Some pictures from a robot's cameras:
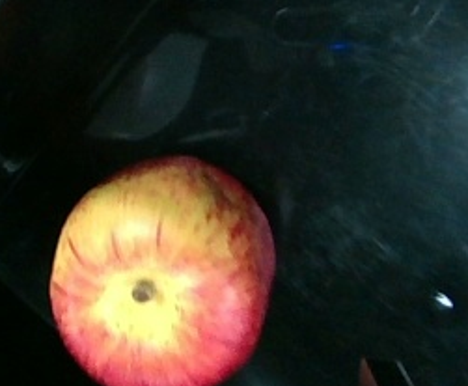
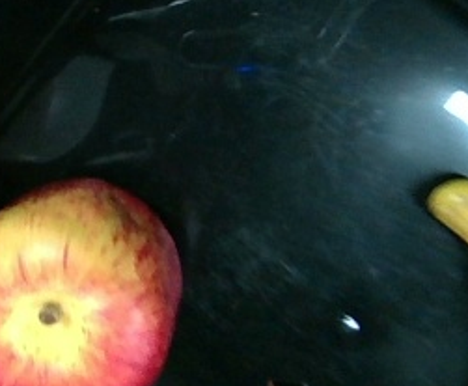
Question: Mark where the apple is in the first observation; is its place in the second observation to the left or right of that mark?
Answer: left

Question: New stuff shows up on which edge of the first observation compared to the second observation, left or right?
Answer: left

